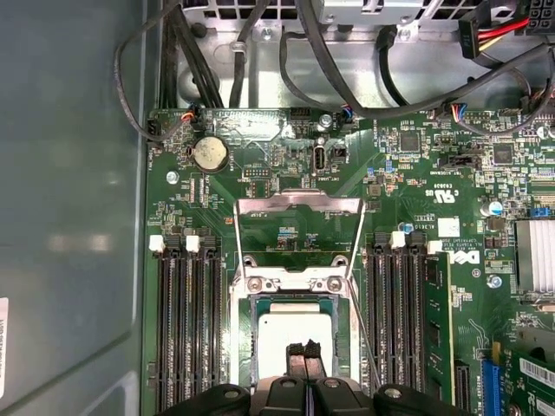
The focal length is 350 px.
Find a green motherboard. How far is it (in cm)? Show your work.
Pixel: (400, 220)
Edges: (145, 261), (536, 262)
Span in pixels = sqrt((536 - 145)^2 + (262 - 261)^2) = 391 px
Physical span ≈ 22.8 cm
Distance = focal length * physical span / span in pixels = 350 * 22.8 / 391 = 20.4 cm
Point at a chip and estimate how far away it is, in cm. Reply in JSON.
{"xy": [409, 140], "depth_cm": 21.1}
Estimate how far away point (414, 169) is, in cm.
21.0
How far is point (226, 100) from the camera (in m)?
0.231
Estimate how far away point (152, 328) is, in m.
0.202
